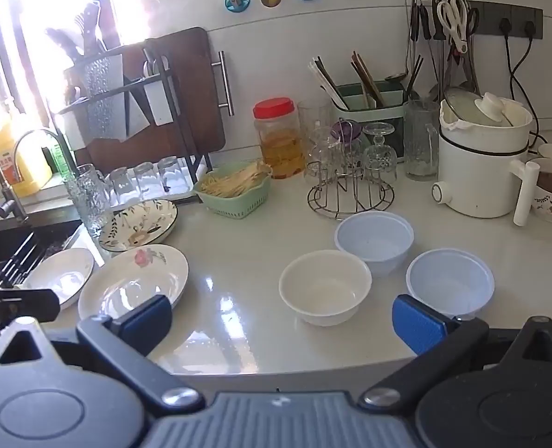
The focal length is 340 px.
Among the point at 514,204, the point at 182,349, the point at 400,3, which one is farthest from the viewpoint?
the point at 400,3

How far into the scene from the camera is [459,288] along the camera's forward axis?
42.3 cm

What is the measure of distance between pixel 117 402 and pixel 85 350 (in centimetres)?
3.4

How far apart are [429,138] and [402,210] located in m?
0.154

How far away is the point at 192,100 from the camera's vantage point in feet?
2.363

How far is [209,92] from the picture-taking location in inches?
28.17

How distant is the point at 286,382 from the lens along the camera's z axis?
15.02 inches

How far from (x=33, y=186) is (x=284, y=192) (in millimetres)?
839

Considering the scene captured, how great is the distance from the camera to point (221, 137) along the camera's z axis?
2.481 feet

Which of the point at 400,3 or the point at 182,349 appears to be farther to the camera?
the point at 400,3

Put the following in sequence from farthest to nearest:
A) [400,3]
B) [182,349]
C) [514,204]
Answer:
1. [400,3]
2. [514,204]
3. [182,349]

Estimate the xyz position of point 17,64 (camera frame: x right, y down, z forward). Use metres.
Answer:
(-0.857, -0.517, 0.800)

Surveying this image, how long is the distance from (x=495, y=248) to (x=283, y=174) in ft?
1.564

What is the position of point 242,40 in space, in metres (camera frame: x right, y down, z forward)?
(-0.077, -0.412, 0.691)

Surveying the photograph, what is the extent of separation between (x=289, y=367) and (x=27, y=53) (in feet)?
3.772

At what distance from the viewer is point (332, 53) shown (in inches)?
27.64

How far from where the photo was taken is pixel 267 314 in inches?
18.07

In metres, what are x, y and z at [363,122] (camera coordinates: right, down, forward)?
(0.182, -0.212, 0.675)

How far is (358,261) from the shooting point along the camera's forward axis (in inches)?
17.49

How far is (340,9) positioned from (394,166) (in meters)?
0.374

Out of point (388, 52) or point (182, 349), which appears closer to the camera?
point (182, 349)

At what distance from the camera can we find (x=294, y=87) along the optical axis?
2.465 feet

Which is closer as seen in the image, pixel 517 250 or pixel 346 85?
pixel 517 250
